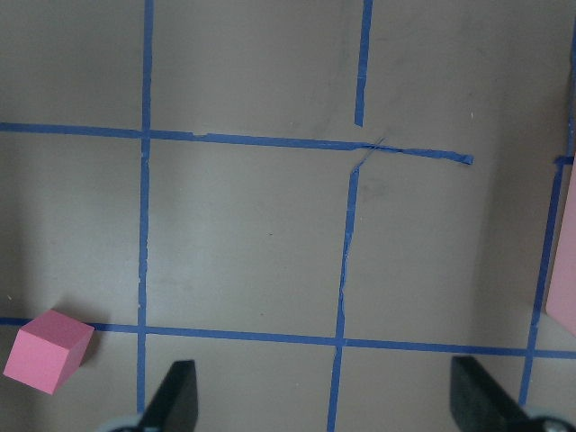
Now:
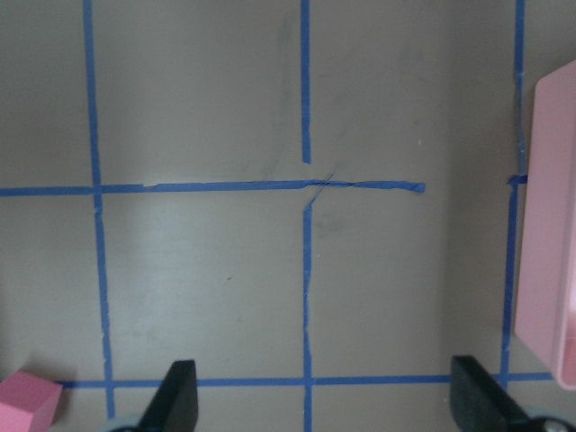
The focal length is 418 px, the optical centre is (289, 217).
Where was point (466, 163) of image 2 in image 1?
[516, 139]
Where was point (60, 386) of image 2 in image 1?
[92, 328]
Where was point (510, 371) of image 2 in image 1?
[537, 347]
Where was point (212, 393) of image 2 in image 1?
[245, 347]
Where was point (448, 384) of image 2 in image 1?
[475, 356]
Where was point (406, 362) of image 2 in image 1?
[436, 330]
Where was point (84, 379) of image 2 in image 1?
[117, 323]
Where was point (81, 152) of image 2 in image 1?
[134, 95]
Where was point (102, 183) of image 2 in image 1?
[151, 127]
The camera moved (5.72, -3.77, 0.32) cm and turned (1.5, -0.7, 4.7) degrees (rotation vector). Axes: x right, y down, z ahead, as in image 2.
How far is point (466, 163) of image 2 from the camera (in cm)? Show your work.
In image 1: (516, 139)
Lens distortion: small
Without the rotation = (516, 139) rotated by (-1.5, 0.7, -4.7) degrees = (515, 131)
Disparity in x = 515 - 466 = 49 px
Pixels from centre = 515 - 289 = 226 px
Depth = (focal length * move right - pixels from centre * move ahead) / disparity = (418 * 5.72 - 226 * 0.32) / 49 = (2390.96 - 72.32) / 49 = 2318.64 / 49 = 47.3 cm
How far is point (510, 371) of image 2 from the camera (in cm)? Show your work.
In image 1: (537, 347)
Lens distortion: small
Without the rotation = (537, 347) rotated by (-1.5, 0.7, -4.7) degrees = (556, 339)
Disparity in x = 556 - 510 = 46 px
Pixels from centre = 556 - 289 = 267 px
Depth = (focal length * move right - pixels from centre * move ahead) / disparity = (418 * 5.72 - 267 * 0.32) / 46 = (2390.96 - 85.44) / 46 = 2305.52 / 46 = 50.1 cm
